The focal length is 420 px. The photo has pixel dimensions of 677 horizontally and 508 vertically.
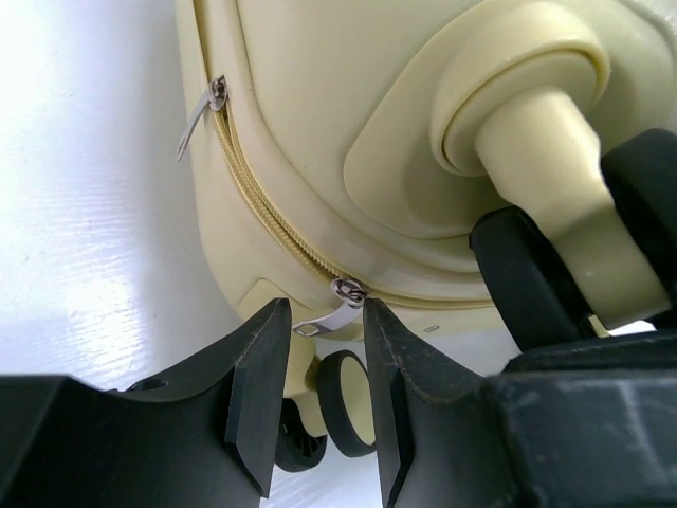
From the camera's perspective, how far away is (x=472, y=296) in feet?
0.541

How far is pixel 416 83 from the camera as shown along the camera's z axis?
0.096 metres

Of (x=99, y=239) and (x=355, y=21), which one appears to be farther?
(x=99, y=239)

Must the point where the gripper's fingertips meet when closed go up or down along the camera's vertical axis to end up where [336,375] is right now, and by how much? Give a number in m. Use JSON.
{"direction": "down", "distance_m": 0.042}

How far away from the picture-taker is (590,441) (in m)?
0.030

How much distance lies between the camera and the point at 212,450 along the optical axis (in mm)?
64

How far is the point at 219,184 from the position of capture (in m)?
0.166

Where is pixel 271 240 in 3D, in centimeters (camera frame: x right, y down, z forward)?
(-2.5, -0.7, 15.4)

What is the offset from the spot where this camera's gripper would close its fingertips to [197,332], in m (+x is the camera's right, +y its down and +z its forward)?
(-0.076, 0.027, 0.090)

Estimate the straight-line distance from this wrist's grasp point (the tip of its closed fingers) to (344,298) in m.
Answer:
0.009

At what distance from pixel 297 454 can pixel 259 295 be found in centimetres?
9.0

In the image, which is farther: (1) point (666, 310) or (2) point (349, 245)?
(2) point (349, 245)

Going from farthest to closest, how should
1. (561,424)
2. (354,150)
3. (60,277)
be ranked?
(60,277)
(354,150)
(561,424)

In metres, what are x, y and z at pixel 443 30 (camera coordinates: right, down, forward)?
(0.023, -0.050, 0.089)

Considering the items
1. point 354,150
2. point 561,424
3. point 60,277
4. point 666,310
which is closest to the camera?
point 561,424

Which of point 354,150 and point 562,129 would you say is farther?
point 354,150

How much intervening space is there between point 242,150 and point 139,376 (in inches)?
5.53

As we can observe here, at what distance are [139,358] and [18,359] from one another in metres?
0.052

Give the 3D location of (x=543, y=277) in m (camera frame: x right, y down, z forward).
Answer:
(0.044, 0.004, 0.087)

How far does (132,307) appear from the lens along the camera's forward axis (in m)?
0.229

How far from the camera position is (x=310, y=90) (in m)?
0.113

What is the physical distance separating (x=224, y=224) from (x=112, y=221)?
0.363ft

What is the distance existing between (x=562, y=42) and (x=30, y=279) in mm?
248

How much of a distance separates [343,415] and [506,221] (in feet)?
0.450

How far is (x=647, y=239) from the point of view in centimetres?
7.9

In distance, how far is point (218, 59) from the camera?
0.152 m

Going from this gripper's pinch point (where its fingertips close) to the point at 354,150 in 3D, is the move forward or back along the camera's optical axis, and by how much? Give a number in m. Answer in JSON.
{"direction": "back", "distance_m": 0.035}
